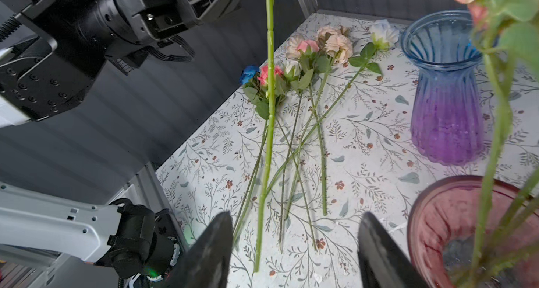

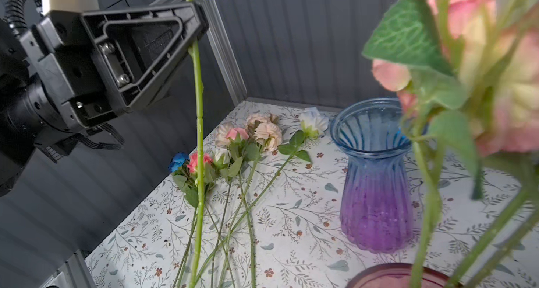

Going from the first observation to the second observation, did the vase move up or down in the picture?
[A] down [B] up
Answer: [A]
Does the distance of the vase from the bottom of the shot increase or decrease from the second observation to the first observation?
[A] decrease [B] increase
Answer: [B]
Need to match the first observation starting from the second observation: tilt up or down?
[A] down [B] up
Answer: [A]
